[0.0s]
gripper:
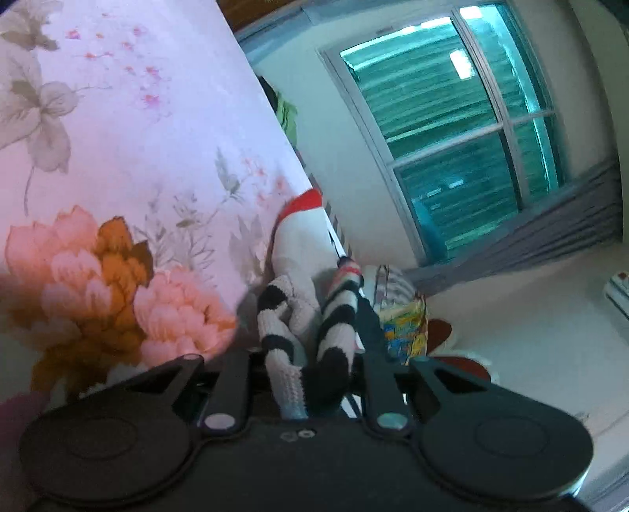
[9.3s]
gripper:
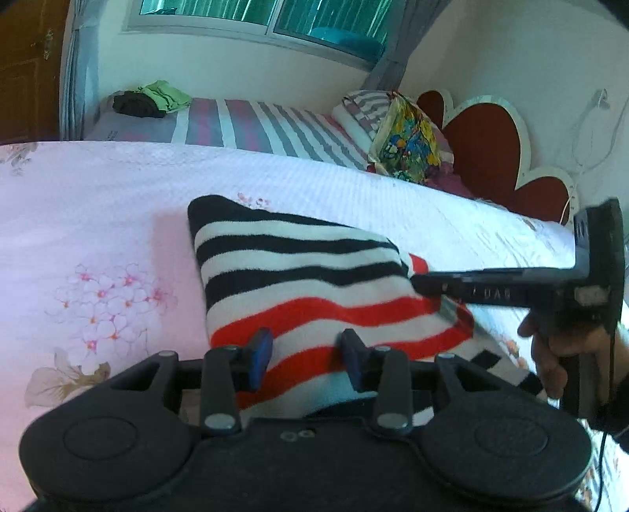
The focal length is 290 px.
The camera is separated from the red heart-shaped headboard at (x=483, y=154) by 134 centimetres.
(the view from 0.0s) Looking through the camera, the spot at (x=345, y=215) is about 181 centimetres away.
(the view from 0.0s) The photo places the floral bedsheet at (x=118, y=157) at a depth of 9 centimetres.
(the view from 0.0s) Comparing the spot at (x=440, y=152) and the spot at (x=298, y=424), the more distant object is the spot at (x=440, y=152).
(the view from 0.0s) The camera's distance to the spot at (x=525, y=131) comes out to 142 centimetres.
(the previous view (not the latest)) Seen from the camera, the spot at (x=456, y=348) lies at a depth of 173 centimetres.
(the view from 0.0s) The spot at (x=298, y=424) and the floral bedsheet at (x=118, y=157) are 11 centimetres apart.
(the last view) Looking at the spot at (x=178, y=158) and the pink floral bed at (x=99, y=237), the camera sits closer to the pink floral bed at (x=99, y=237).
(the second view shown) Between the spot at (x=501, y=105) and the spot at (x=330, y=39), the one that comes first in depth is the spot at (x=501, y=105).
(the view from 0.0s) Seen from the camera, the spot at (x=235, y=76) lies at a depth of 24 centimetres.
